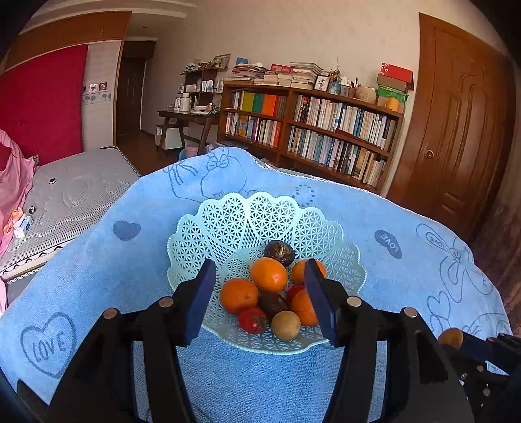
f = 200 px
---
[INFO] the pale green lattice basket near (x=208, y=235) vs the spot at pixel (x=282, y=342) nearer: The spot at pixel (x=282, y=342).
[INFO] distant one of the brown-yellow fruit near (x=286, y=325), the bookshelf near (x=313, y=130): The bookshelf.
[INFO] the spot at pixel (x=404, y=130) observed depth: 101.9 cm.
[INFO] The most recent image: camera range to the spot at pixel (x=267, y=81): 137.5 cm.
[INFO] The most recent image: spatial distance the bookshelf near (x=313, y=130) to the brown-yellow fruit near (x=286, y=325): 144.0 cm.
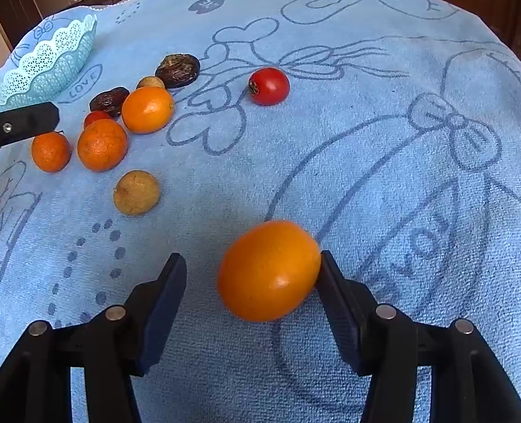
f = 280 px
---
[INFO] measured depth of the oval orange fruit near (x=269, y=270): 9.8 cm.
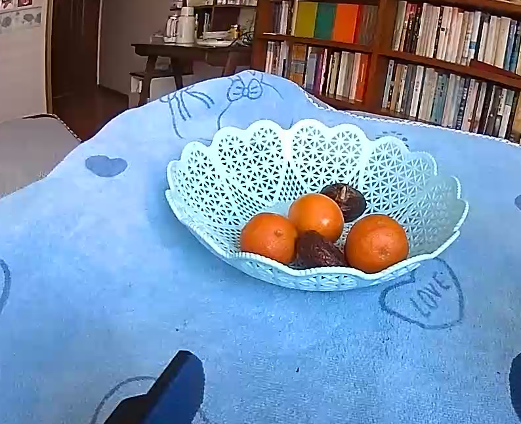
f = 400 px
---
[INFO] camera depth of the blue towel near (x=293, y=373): 19.4 cm.
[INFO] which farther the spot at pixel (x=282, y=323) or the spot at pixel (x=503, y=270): The spot at pixel (x=503, y=270).
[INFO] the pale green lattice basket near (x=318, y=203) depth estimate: 28.5 cm.
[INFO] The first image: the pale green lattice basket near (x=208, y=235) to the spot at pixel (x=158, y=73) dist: 465.0 cm.
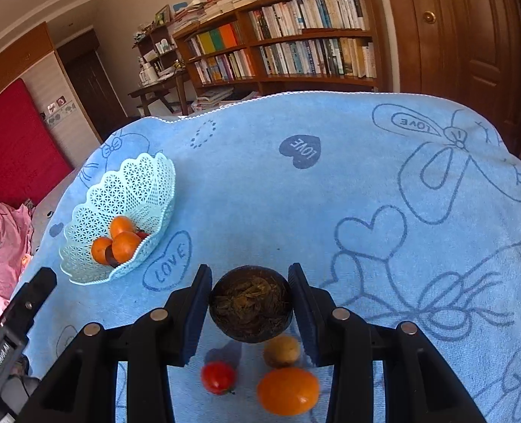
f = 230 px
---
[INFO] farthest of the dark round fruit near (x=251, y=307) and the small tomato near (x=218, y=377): The small tomato.
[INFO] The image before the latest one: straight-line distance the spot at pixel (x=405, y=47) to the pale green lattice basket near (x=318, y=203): 144.2 cm.
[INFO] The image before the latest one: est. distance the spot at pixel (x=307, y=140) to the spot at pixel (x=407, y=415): 26.8 cm.
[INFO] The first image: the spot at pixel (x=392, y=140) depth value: 98.6 cm.
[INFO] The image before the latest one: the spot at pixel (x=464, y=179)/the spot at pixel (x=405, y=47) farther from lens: The spot at pixel (x=405, y=47).
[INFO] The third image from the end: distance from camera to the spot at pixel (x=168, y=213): 15.6 cm.
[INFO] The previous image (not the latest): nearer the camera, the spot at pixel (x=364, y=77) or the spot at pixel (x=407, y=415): The spot at pixel (x=407, y=415).
